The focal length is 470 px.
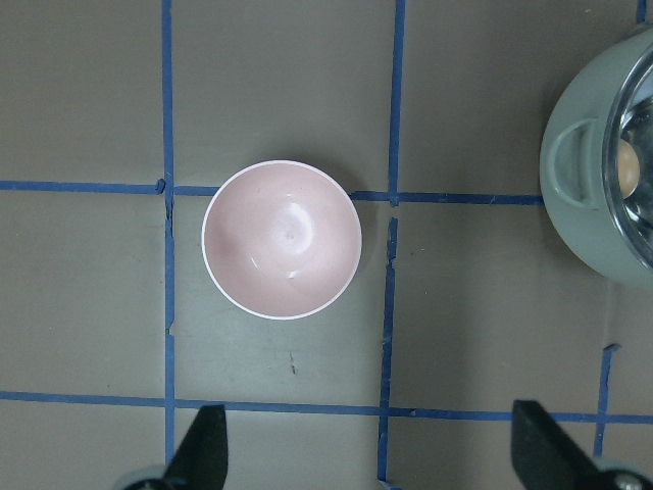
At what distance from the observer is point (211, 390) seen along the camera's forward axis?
529mm

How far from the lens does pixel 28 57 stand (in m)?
0.49

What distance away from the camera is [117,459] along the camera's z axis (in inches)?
21.29

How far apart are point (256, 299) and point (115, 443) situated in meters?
0.26

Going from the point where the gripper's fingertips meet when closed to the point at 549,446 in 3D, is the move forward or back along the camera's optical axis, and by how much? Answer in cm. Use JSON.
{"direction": "back", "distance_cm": 4.0}

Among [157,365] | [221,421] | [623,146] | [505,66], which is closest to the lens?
[221,421]

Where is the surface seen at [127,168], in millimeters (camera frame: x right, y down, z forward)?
(-218, -80, 504)

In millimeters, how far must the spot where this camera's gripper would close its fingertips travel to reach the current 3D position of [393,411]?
392

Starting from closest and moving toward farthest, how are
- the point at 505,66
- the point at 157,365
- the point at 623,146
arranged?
the point at 623,146, the point at 505,66, the point at 157,365

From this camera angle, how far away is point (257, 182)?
0.46 m

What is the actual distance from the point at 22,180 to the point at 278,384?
35.5 cm

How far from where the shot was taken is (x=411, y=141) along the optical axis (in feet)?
1.62

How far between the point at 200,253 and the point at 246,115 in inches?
6.12

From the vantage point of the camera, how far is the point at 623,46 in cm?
39.5

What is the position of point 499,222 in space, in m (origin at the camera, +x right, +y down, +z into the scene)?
(0.179, -0.023, 0.501)

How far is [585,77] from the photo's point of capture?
42.4 cm

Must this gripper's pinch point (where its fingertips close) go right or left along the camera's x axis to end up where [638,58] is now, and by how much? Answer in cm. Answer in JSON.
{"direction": "right", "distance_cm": 22.3}

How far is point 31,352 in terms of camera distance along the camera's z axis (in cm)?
52.9

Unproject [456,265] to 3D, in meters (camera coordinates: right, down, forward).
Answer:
(0.135, 0.023, 0.507)

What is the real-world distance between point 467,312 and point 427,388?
96 millimetres

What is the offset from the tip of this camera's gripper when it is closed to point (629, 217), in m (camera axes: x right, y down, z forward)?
(0.223, -0.079, 0.211)

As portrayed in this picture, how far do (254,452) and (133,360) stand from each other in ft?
0.56

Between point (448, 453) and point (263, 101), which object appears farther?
point (448, 453)

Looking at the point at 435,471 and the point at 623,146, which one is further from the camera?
the point at 435,471

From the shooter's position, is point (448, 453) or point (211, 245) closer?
point (211, 245)

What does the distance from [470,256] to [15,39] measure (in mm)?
533

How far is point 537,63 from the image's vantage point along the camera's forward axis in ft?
1.58
